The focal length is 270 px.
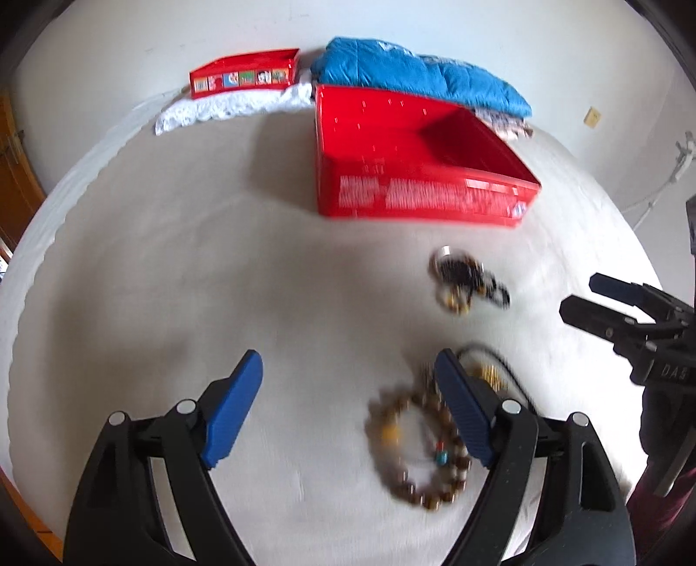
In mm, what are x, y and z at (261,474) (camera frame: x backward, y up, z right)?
(-129, -116, -55)

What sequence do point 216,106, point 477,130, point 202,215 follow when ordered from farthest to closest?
point 216,106 > point 477,130 > point 202,215

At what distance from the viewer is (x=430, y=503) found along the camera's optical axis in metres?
0.123

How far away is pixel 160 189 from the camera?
10.00 inches

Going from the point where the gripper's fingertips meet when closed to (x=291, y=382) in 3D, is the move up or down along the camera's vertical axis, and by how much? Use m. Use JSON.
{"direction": "down", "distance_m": 0.028}

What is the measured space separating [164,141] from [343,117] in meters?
0.310

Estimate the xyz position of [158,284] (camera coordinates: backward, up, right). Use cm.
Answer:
(-18.9, 0.2, -16.5)

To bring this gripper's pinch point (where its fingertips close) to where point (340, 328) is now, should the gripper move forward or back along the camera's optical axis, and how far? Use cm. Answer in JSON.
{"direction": "forward", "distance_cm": 5.9}

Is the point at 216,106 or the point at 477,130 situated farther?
the point at 216,106

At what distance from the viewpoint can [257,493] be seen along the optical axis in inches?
4.78

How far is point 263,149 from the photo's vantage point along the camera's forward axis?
30.9 centimetres

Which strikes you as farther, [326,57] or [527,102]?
[527,102]

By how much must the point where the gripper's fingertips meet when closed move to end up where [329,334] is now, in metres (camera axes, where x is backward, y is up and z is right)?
(-0.055, 0.001, -0.014)

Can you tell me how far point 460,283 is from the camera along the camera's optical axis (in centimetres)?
21.2

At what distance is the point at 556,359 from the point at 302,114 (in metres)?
0.493

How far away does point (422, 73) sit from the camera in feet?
1.240

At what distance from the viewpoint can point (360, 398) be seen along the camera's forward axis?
164mm

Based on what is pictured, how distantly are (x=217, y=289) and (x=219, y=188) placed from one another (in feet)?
0.442

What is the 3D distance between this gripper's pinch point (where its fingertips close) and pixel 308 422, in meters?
0.061

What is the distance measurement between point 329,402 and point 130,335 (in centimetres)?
16.9

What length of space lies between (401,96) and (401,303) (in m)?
0.335

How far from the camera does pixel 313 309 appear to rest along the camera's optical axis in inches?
7.67

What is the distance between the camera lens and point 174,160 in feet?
0.952

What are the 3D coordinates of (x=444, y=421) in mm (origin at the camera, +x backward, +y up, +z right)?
(-156, -91, 64)

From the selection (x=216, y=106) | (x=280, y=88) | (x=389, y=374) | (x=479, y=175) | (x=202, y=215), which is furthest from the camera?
(x=280, y=88)

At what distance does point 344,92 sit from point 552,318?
15.69 inches

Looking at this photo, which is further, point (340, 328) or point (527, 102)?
point (527, 102)
